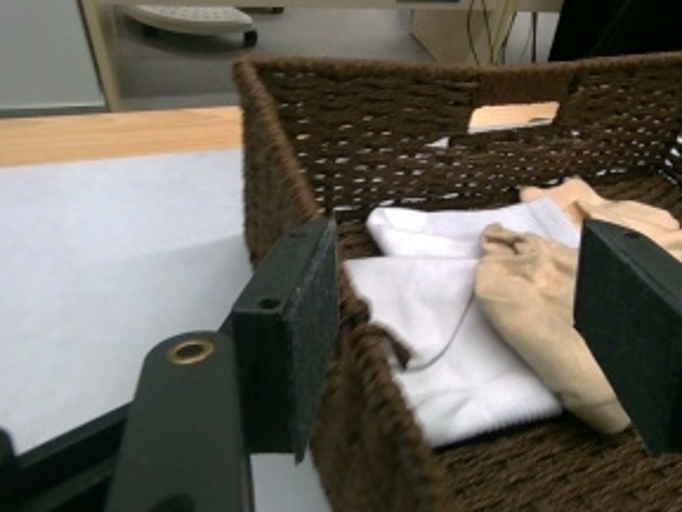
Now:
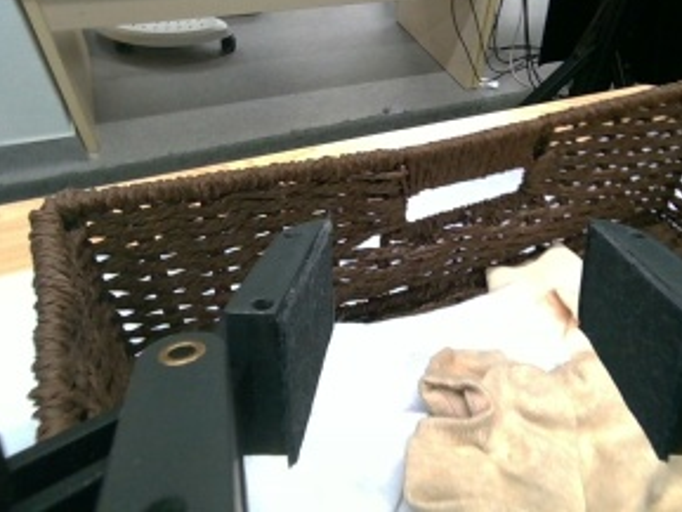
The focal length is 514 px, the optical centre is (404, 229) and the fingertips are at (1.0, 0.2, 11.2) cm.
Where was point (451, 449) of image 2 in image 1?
[507, 277]
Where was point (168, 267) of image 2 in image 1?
[299, 131]
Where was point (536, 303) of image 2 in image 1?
[562, 211]
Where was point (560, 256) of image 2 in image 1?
[578, 184]
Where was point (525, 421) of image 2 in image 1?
[557, 270]
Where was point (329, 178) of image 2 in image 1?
[424, 79]
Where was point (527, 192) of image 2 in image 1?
[559, 124]
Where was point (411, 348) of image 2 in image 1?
[464, 231]
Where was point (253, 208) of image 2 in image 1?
[367, 93]
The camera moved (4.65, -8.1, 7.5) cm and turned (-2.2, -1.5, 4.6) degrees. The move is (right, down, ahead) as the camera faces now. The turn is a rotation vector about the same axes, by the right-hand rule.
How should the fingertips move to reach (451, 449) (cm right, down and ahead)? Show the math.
Match in image 1: (507, 277)
Lens distortion: small
Corrected for the turn = (507, 277) rotated by (2.2, 1.5, -4.6) degrees = (524, 248)
Disparity in y = 248 - 449 = -201 px
Pixels from centre = 248 - 229 = 19 px
Depth = (focal length * move down - pixels from centre * move ahead) / disparity = (514 * (-8.1) - 19 * 7.5) / (-201) = (-4163.4 - 142.5) / (-201) = -4305.9 / (-201) = 21.4 cm
Right of the camera = (x - centre x) * depth / focal length = (451 - 404) * 21.4 / 514 = 2.0 cm
Down from the camera = (y - centre y) * depth / focal length = (449 - 229) * 21.4 / 514 = 9.2 cm
From the fingertips = (right, down, depth) - fingertips = (2.0, 9.2, 21.4) - (1.0, 0.2, 11.2) = (1.0, 9.0, 10.2) cm
Between the fingers? no
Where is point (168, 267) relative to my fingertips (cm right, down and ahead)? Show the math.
Match in image 1: (299, 131)
Lens distortion: small
Corrected for the turn = (299, 131) rotated by (2.2, 1.5, -4.6) degrees = (304, 119)
Disparity in y = 119 - 267 = -148 px
Pixels from centre = 119 - 229 = -110 px
Depth = (focal length * move down - pixels from centre * move ahead) / disparity = (514 * (-8.1) - (-110) * 7.5) / (-148) = (-4163.4 - (-825)) / (-148) = -3338.4 / (-148) = 22.6 cm
Right of the camera = (x - centre x) * depth / focal length = (168 - 404) * 22.6 / 514 = -10.4 cm
Down from the camera = (y - centre y) * depth / focal length = (267 - 229) * 22.6 / 514 = 1.7 cm
From the fingertips = (right, down, depth) - fingertips = (-10.4, 1.7, 22.6) - (1.0, 0.2, 11.2) = (-11.4, 1.5, 11.4) cm
Between the fingers? no
